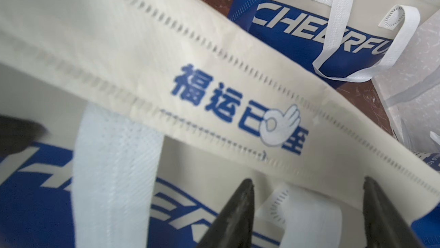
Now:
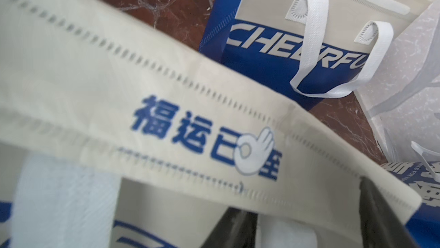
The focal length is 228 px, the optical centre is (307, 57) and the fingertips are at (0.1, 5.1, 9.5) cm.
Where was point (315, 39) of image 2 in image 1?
[340, 21]
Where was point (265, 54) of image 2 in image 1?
[289, 35]
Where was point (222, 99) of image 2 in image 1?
[253, 73]
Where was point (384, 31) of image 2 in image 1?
[411, 16]
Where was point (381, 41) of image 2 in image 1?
[407, 26]
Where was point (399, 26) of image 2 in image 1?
[426, 11]
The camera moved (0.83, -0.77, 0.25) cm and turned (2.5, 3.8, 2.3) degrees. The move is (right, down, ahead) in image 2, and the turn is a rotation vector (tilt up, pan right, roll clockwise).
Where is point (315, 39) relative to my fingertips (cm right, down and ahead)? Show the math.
In image 1: (340, 21)
Lens distortion: small
With the camera's turn undone = (340, 21) rotated by (-2.5, -3.8, -2.3) degrees = (323, 30)
Parallax in y = 30 - 39 = -9 px, too small to triangulate
Depth by eye: about 21.8 cm
Right of the camera = (x - centre x) * depth / focal length = (315 - 307) * 21.8 / 228 = 0.8 cm
Down from the camera = (y - centre y) * depth / focal length = (39 - 57) * 21.8 / 228 = -1.7 cm
Offset = (right, down, depth) - fingertips = (0.8, -1.7, 21.8) - (0.1, 5.1, 9.5) = (0.7, -6.8, 12.3) cm
Between the fingers? no
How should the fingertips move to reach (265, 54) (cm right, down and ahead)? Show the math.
In image 1: (289, 35)
Lens distortion: small
With the camera's turn undone = (289, 35) rotated by (-2.5, -3.8, -2.3) degrees = (273, 46)
Parallax in x = 273 - 265 = 8 px, too small to triangulate
Depth by eye: about 24.5 cm
Right of the camera = (x - centre x) * depth / focal length = (265 - 307) * 24.5 / 228 = -4.5 cm
Down from the camera = (y - centre y) * depth / focal length = (54 - 57) * 24.5 / 228 = -0.3 cm
Offset = (right, down, depth) - fingertips = (-4.5, -0.3, 24.5) - (0.1, 5.1, 9.5) = (-4.6, -5.4, 15.0) cm
Between the fingers? no
